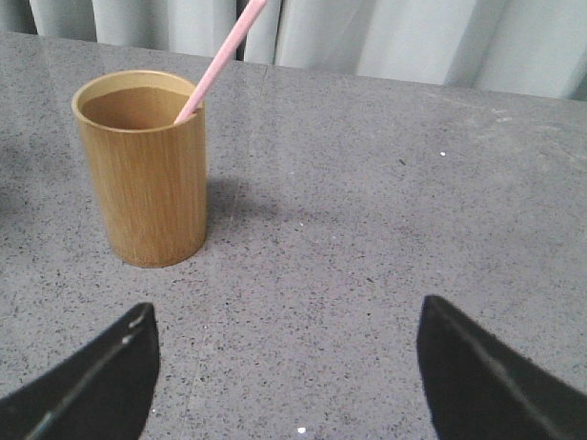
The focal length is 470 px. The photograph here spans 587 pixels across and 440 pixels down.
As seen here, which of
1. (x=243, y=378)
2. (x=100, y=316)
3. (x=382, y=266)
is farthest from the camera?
(x=382, y=266)

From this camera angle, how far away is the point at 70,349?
1.031 ft

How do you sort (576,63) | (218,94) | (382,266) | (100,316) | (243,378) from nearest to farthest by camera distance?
(243,378), (100,316), (382,266), (218,94), (576,63)

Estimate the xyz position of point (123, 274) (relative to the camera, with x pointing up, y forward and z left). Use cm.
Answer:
(-4.2, 36.1, 13.0)

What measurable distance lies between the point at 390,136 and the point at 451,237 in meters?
0.160

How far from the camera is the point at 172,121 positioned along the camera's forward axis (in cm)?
34.7

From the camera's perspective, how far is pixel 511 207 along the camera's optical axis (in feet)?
1.552

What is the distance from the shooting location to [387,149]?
0.524 meters

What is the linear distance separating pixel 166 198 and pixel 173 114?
0.218 feet

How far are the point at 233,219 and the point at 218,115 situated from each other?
0.562ft

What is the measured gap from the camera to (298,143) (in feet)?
1.684

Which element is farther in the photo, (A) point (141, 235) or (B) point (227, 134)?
(B) point (227, 134)

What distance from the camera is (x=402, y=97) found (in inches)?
24.01

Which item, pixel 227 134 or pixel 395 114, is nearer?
pixel 227 134

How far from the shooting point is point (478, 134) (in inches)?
22.22

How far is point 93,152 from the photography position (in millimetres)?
295

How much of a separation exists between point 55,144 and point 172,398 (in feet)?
0.977

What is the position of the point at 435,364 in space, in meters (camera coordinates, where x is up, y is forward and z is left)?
(-0.032, 0.105, -0.031)

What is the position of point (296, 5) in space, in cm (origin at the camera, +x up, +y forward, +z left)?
(27.0, 58.5, -0.4)

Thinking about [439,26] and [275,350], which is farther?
[439,26]

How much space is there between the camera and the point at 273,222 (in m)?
0.420

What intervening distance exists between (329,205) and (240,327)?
0.157 metres

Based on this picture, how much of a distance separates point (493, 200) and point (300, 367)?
0.277 meters
